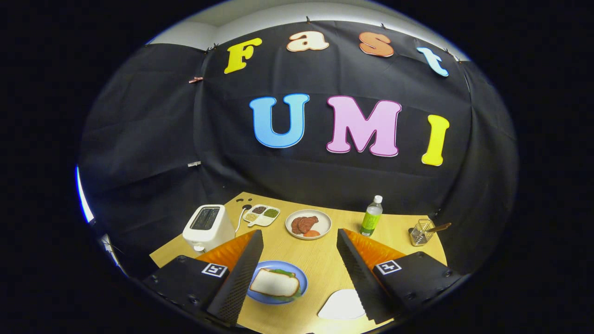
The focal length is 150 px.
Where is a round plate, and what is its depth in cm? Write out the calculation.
Position in the image: (320, 221)
Edges: (285, 222), (331, 226)
Size in the image = sqrt((331 - 285)^2 + (226 - 222)^2) = 46 px
Physical size ≈ 19.9 cm
Distance from the camera = focal length * physical size / size in the image = 150 * 19.9 / 46 = 64.9 cm
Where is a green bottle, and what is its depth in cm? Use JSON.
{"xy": [371, 216], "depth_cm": 50.0}
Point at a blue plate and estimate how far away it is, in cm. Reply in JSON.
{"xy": [300, 277], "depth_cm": 35.1}
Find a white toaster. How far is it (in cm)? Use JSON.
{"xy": [207, 226], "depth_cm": 38.3}
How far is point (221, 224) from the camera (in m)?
0.419
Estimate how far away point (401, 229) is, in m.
0.540
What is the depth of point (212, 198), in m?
1.055
